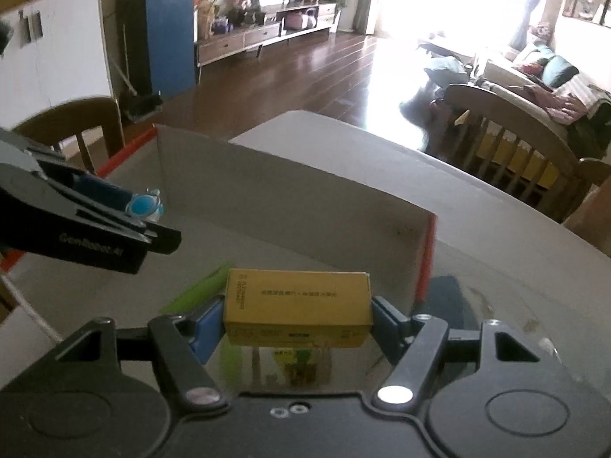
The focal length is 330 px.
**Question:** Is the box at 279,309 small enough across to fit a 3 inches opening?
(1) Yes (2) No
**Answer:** 1

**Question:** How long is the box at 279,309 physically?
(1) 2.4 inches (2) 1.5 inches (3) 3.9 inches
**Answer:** 1

